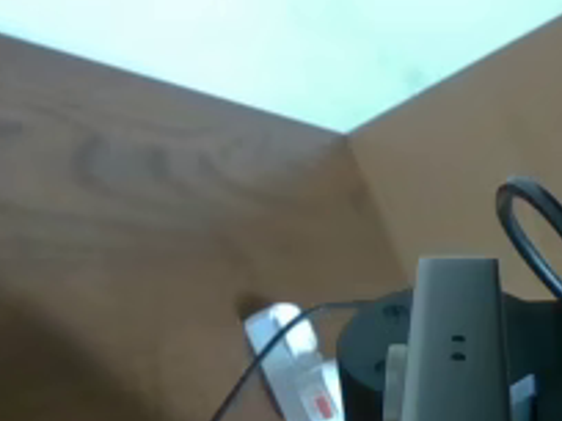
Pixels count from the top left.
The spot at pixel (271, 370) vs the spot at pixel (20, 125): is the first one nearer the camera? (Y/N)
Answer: N.
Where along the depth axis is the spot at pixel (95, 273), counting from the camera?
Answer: The depth is 0.581 m.
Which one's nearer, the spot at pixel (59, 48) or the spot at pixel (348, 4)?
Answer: It's the spot at pixel (59, 48).
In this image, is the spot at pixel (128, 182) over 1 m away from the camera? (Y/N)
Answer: N.
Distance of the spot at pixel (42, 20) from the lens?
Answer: I'd say 0.632 m.
